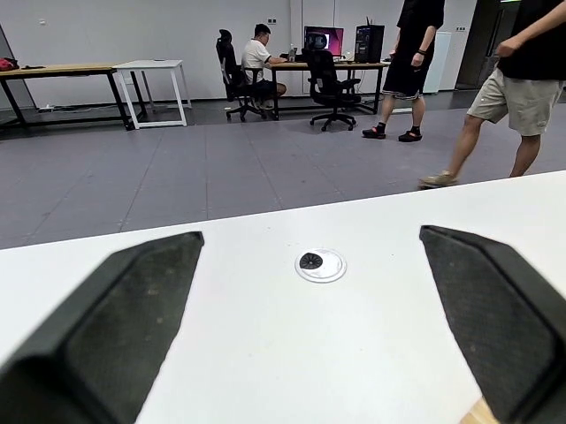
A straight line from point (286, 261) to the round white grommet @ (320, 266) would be 41mm long.
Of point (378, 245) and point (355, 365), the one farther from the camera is point (378, 245).
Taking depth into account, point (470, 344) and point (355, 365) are 167mm apart.
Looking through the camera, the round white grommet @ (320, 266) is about 309mm away.
